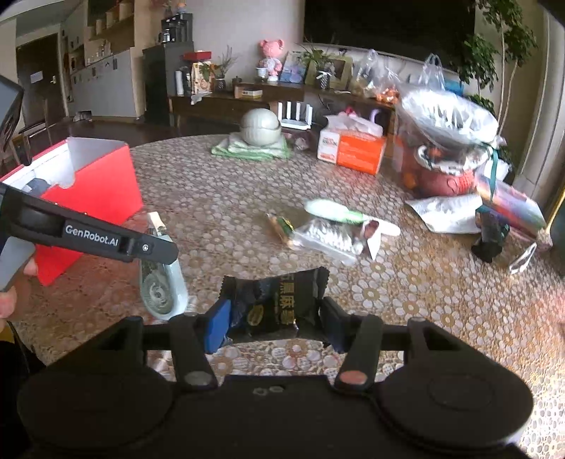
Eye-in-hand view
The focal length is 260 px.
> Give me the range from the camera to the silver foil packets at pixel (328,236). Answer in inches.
Around 12.3 inches
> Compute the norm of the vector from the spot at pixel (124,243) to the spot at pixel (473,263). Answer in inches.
Around 16.3 inches
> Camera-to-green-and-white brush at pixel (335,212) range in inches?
Around 12.7 inches
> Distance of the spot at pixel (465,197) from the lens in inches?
Around 14.6 inches
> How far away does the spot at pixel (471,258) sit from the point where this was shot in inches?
Around 12.5 inches
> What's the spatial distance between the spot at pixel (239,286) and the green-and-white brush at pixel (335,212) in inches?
Around 8.6 inches
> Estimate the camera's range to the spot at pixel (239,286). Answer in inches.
Around 5.3 inches
